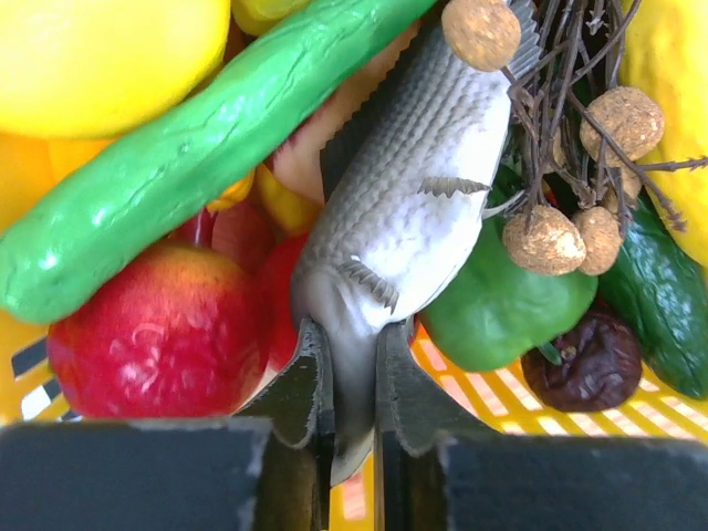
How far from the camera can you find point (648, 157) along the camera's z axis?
153mm

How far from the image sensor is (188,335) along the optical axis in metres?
0.149

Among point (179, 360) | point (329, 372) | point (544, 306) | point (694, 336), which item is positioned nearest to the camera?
point (329, 372)

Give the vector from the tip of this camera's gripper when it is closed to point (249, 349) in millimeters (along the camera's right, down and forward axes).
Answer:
(-37, 10, 14)

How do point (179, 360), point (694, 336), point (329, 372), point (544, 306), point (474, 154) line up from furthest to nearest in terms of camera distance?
point (694, 336) → point (544, 306) → point (179, 360) → point (474, 154) → point (329, 372)

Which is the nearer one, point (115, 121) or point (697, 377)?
point (115, 121)

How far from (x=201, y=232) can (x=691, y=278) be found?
0.644 ft

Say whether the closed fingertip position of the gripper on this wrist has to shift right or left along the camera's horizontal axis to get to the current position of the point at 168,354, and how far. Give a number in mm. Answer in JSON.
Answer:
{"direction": "left", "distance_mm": 58}

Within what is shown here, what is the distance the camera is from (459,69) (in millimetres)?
130

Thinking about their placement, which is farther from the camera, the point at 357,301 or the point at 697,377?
the point at 697,377

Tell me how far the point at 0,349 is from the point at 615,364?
0.222m

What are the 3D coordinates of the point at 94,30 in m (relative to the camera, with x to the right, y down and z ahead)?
(-0.062, -0.056, 0.114)

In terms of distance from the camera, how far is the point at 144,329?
14.7 centimetres

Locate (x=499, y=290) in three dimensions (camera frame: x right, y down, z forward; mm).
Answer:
(53, 9, 172)

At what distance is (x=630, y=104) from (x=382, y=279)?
9.2 centimetres

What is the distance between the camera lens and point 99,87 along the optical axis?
12.3 cm

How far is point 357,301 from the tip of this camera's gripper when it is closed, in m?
0.034

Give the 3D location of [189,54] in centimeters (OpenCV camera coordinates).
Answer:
(-4.5, -5.8, 13.1)

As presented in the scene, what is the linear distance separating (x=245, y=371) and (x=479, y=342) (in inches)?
3.44

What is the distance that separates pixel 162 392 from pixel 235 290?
0.129 ft

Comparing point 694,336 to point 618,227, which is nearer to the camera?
point 618,227

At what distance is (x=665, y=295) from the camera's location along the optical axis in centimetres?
19.3

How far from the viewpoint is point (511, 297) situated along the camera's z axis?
172 millimetres

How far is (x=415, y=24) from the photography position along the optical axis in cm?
15.4

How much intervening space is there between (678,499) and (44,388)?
18.4 cm

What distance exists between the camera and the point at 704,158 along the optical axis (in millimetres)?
139

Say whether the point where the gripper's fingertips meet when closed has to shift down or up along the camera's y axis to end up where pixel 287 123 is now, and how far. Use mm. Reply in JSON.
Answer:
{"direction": "up", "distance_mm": 62}
